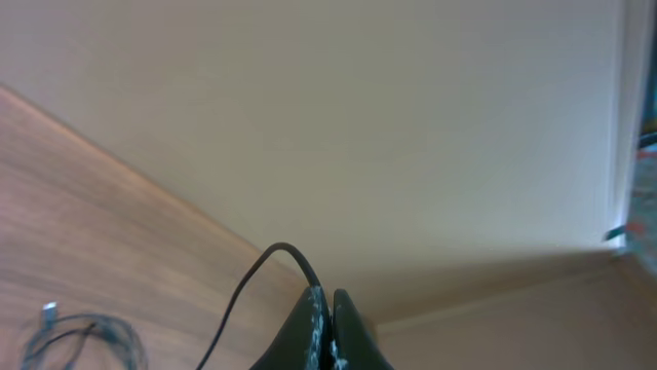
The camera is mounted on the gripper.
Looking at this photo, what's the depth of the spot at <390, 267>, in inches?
34.6in.

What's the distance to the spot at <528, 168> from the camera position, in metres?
0.632m.

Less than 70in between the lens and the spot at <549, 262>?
Yes.

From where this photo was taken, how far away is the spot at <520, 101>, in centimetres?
52.1cm.

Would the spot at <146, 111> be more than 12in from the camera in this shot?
Yes.

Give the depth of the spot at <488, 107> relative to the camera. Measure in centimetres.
52.6cm.

